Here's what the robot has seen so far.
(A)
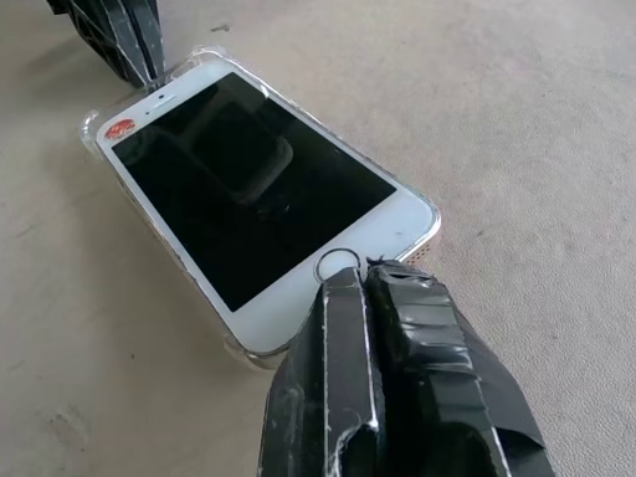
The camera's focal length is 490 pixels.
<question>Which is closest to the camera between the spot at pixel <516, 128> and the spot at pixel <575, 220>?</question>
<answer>spot at pixel <575, 220></answer>
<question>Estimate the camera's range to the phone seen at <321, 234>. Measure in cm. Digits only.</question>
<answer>12.5</answer>
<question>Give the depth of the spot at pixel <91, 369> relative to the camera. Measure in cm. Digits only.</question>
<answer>13.5</answer>
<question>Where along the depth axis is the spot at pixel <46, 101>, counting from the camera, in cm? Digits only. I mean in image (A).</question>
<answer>21.0</answer>
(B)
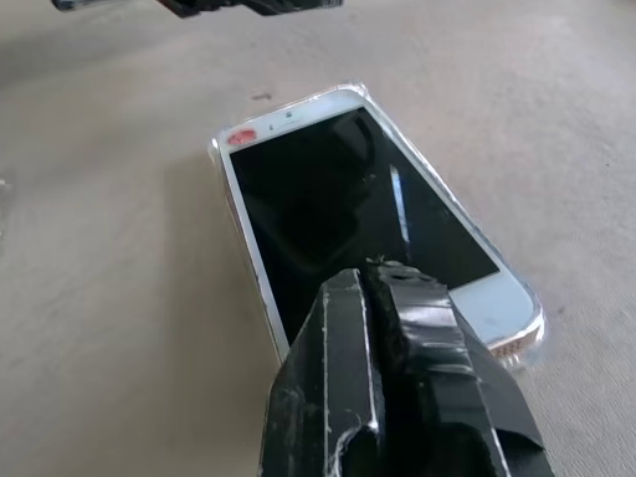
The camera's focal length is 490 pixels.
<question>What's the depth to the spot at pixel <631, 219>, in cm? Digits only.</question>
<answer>14.4</answer>
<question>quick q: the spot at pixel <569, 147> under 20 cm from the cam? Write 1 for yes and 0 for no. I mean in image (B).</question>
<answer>1</answer>
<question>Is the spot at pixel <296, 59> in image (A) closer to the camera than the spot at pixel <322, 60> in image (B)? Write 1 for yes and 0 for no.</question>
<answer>1</answer>
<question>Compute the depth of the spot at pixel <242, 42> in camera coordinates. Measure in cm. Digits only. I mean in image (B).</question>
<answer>26.1</answer>
